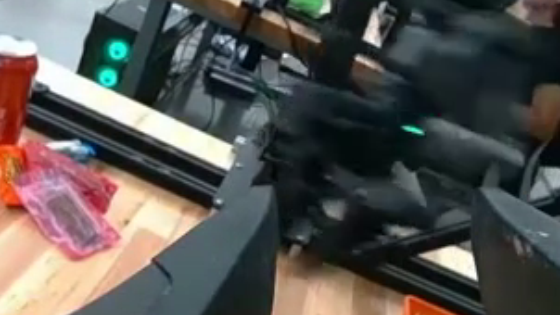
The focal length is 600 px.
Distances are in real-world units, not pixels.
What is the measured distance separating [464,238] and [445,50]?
0.377 meters

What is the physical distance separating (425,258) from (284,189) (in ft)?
0.763

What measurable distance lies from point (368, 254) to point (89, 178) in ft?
1.127

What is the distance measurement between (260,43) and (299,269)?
1.197 metres

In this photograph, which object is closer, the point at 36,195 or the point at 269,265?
the point at 269,265

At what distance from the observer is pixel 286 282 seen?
0.691 meters

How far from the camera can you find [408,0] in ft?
1.416

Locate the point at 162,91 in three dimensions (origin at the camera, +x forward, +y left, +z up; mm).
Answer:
(2548, 485, 279)

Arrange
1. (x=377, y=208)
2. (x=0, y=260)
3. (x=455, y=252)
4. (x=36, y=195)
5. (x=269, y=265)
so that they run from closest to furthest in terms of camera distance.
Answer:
1. (x=269, y=265)
2. (x=377, y=208)
3. (x=0, y=260)
4. (x=36, y=195)
5. (x=455, y=252)

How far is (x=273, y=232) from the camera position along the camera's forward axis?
9.9 centimetres

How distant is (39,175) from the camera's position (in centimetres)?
65.8

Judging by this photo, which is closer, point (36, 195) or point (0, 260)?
point (0, 260)

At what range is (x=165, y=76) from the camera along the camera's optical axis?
96.59 inches

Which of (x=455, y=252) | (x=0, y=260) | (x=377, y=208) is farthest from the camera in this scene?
(x=455, y=252)

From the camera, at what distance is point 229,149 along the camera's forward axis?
2.958 feet

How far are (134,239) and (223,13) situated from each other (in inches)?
45.90

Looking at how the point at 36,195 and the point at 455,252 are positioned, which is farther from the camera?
the point at 455,252

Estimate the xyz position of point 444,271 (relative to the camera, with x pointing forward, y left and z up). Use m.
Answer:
(0.795, -0.219, -0.151)

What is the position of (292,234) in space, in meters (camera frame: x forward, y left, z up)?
(0.744, -0.017, -0.093)

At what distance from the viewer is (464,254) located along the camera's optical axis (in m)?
0.888

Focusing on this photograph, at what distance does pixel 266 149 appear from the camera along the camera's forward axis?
0.727m

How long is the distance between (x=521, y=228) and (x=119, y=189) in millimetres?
671

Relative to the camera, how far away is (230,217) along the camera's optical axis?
0.091 m
